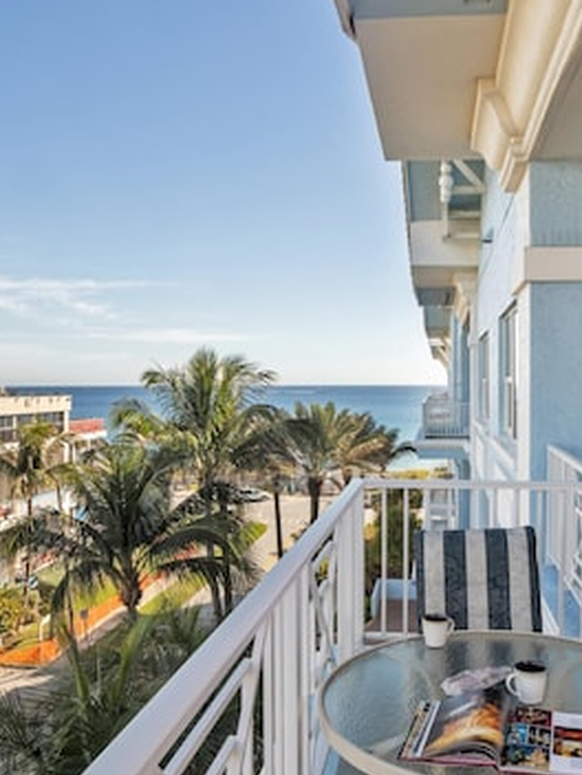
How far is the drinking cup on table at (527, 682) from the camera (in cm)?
168.7
